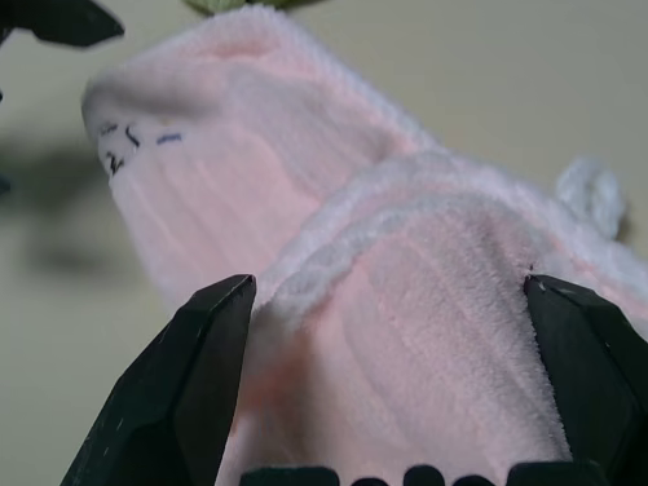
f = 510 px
distance camera the spot at x=184, y=149
Tell me briefly. Somewhere near 8.7 inches.
The spot at x=228, y=303 or the spot at x=250, y=149, which one's closer? Answer in a sentence. The closer one is the spot at x=228, y=303.
Camera-to-spot at x=111, y=273 range? Answer in a sentence. It's roughly 8.2 inches from the lens.
Say the depth of the spot at x=202, y=179. Tell me briefly. 8.1 inches from the camera.
how far is it the spot at x=424, y=145 to the spot at x=202, y=179
Tell me briefly. Around 3.5 inches, point to point.
If you stretched a string from the spot at x=250, y=149 straight to the spot at x=228, y=303, how long would it be? Answer in a sentence. I get 4.4 inches.
Depth of the spot at x=574, y=23 from the viewer? Answer in a sentence. I'd estimate 8.6 inches.
